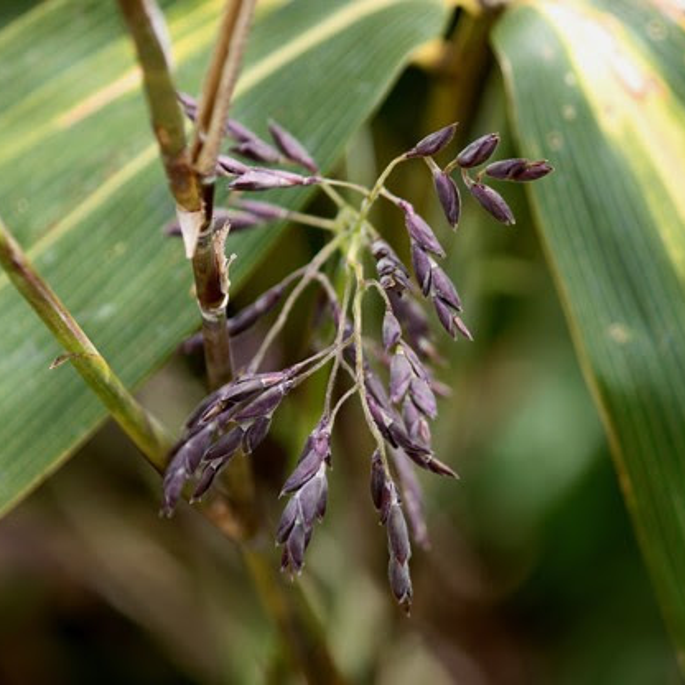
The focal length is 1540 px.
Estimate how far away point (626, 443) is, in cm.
28.6
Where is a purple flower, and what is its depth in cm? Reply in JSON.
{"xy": [269, 180], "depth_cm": 23.6}
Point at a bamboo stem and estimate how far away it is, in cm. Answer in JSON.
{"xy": [13, 251], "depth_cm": 22.1}
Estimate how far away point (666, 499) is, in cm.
28.5
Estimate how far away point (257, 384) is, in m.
0.230
